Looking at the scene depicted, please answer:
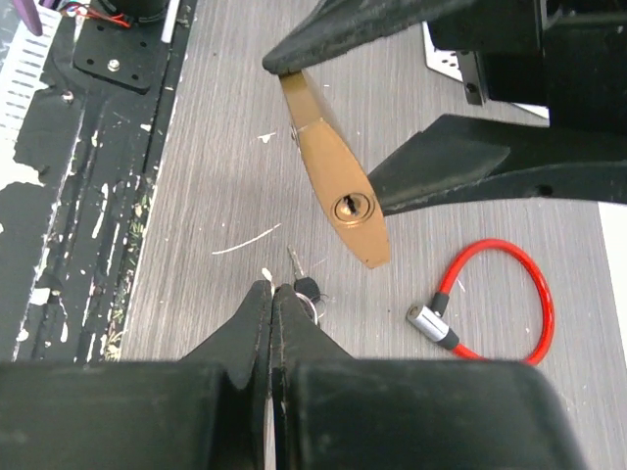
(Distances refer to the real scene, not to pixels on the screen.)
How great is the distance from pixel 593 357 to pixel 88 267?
660 mm

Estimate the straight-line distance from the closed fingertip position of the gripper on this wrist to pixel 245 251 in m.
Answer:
0.26

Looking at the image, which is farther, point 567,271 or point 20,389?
point 567,271

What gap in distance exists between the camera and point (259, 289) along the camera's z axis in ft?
0.43

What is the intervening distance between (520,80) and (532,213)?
0.52 meters

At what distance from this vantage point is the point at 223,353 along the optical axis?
82 mm

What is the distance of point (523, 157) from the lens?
172 millimetres

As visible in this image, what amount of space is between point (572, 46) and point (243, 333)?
0.481 feet

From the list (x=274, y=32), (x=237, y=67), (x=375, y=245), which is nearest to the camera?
(x=375, y=245)

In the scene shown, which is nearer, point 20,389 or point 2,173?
point 20,389

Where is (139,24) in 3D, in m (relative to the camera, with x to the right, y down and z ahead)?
(-0.173, -0.209, 0.408)

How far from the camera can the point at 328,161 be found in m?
0.13

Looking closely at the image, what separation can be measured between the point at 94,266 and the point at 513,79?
31.5 cm

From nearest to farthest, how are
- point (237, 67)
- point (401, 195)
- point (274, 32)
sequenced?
point (401, 195) < point (237, 67) < point (274, 32)

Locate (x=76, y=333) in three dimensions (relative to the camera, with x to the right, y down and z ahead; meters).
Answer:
(-0.184, 0.077, 0.313)

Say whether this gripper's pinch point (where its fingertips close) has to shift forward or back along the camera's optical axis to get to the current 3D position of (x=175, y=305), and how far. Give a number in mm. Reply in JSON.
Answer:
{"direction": "forward", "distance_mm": 208}

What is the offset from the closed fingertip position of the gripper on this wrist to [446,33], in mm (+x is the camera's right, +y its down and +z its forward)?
(72, -106, 38)

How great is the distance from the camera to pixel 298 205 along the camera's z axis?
1.476ft

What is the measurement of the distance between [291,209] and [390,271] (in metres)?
0.14

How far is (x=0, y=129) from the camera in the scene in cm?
32.2

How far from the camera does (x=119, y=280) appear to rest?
1.116 ft

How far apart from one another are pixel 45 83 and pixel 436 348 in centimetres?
47.2

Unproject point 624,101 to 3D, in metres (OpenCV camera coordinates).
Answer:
(0.105, -0.045, 0.152)

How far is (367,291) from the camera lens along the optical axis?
0.46 m

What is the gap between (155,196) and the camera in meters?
0.38

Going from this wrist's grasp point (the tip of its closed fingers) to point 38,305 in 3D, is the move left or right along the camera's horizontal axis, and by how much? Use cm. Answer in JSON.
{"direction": "left", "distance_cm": 19.4}

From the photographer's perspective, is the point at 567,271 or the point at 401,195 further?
the point at 567,271
